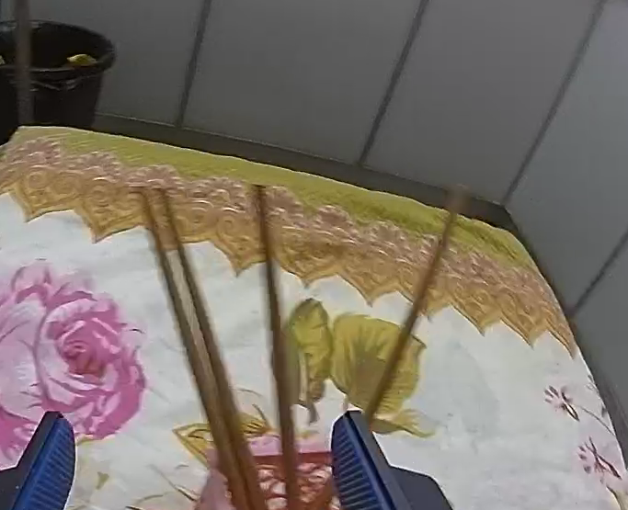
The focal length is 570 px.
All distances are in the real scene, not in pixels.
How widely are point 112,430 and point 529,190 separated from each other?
1.183 meters

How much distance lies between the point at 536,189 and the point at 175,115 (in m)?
0.819

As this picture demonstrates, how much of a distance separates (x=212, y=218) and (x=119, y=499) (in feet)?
0.894

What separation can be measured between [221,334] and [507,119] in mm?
1019

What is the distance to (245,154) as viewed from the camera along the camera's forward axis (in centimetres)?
115.3

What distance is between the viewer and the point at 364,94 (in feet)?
3.703

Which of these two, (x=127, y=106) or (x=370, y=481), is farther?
(x=127, y=106)

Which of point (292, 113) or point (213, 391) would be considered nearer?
point (213, 391)

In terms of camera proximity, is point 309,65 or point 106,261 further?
point 309,65

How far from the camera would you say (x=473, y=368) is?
0.480m

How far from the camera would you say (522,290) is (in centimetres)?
60.2

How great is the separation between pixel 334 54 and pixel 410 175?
34.6 centimetres

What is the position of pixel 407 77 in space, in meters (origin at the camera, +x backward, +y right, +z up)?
(-1.117, 0.201, 0.360)

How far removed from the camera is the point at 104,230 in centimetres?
44.0

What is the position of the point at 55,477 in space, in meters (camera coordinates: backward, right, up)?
(-0.091, -0.046, -0.041)

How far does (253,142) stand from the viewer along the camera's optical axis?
1.159 meters

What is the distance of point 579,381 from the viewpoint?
20.56 inches

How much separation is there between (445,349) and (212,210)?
240 millimetres

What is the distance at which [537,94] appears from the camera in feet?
3.858

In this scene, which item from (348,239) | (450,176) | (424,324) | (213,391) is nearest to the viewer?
(213,391)

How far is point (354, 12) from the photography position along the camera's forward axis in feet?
3.320

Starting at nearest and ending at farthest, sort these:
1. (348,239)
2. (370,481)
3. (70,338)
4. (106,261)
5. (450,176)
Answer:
(370,481) → (70,338) → (106,261) → (348,239) → (450,176)

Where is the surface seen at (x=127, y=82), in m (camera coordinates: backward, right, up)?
(-1.024, -0.351, 0.341)
